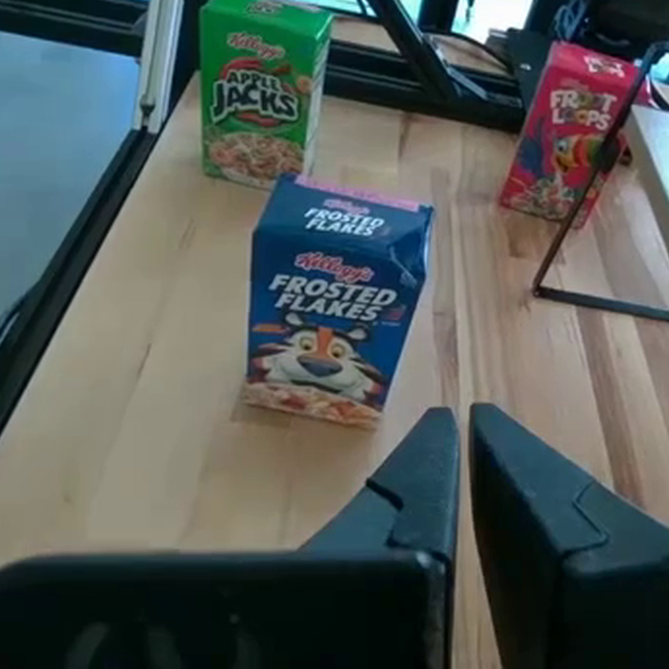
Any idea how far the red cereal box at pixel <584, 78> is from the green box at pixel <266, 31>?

Taking depth into account, the red cereal box at pixel <584, 78> and the green box at pixel <266, 31> are 21 cm apart.

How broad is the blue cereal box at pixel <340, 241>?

To fit around the blue cereal box at pixel <340, 241>, the fingers should spread 7 cm.

